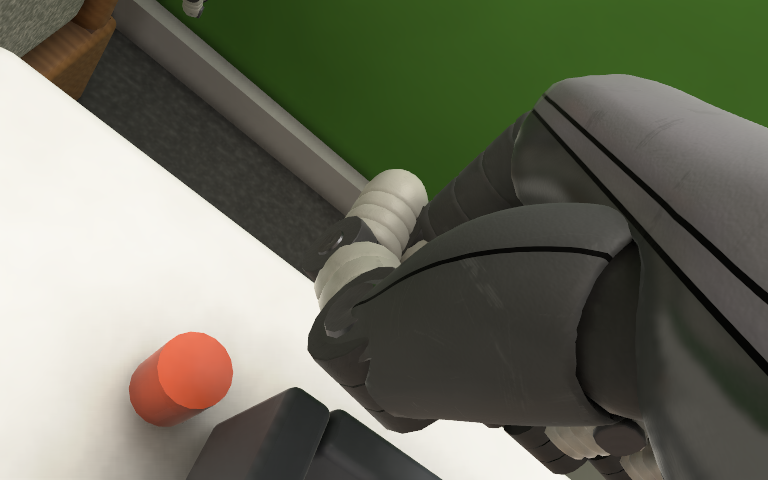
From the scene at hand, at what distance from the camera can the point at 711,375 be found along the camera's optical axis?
57mm

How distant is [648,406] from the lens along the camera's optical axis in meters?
0.07

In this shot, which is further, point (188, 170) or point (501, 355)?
point (188, 170)

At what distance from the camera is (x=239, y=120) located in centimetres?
137.1

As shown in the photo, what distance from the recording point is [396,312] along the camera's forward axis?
9.5 centimetres

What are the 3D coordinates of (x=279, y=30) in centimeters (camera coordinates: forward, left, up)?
(123.6, 19.6, 39.3)

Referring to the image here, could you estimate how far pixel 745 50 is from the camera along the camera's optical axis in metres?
1.00

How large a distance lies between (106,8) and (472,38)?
0.58 metres

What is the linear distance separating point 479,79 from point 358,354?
1132mm

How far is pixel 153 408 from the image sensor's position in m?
0.18

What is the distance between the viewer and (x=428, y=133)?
4.249 ft

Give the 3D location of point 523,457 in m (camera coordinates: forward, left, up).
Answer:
(0.281, -0.059, -0.093)

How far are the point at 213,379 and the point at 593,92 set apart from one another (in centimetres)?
13.0

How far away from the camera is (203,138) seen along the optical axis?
1321 mm

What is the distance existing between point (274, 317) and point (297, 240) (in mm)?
1136

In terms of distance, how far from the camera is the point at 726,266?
0.199 ft

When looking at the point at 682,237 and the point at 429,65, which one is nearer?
the point at 682,237

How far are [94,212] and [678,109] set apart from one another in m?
0.18

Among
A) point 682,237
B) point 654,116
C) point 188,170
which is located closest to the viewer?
point 682,237

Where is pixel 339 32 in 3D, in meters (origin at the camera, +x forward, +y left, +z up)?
(1.199, 0.081, 0.378)

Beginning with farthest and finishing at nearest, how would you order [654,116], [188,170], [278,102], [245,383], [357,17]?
[278,102] > [188,170] > [357,17] > [245,383] > [654,116]

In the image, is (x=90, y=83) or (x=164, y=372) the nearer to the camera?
(x=164, y=372)

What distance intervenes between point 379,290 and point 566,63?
109.2cm
